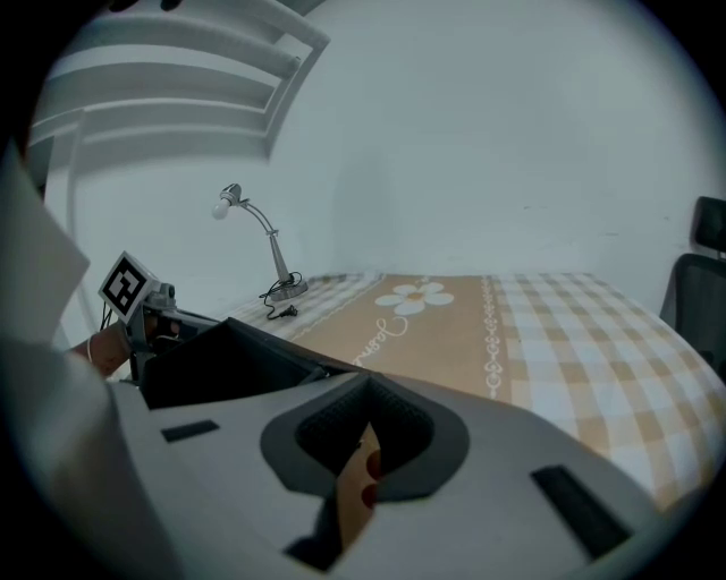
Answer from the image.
[INFO] the spot at (471,357) depth value: 6.9 inches
[INFO] the spot at (318,331) depth value: 12.3 inches
[INFO] the spot at (489,227) depth value: 15.2 inches
[INFO] the spot at (494,267) depth value: 16.2 inches
[INFO] the spot at (500,201) depth value: 13.6 inches
[INFO] the spot at (504,159) depth value: 11.8 inches
[INFO] lens-to-spot at (296,168) distance: 24.8 inches
